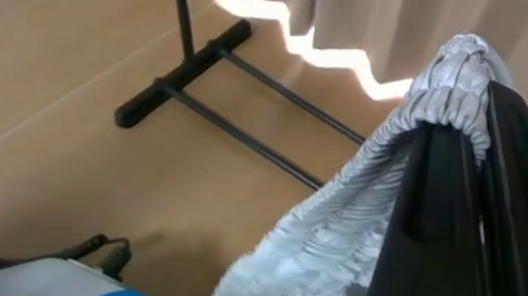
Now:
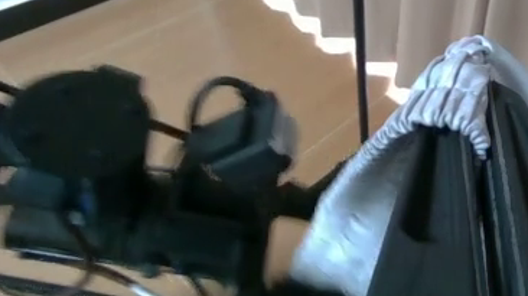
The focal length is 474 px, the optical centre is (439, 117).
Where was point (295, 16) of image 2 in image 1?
out of view
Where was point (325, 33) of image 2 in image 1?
out of view
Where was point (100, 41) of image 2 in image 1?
out of view
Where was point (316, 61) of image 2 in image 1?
out of view
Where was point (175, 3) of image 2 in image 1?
out of view
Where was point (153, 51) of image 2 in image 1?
out of view
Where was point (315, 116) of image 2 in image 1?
[126, 22]
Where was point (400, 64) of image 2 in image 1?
out of view
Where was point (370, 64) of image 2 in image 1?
out of view
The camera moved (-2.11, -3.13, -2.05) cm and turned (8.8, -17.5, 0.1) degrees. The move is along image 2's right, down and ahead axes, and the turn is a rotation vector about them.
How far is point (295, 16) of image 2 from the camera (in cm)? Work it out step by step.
Same point in image 1: out of view, so can't triangulate
Depth ≈ 146.1 cm
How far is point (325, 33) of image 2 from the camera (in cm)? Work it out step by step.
Same point in image 1: out of view, so can't triangulate
Depth ≈ 141.1 cm
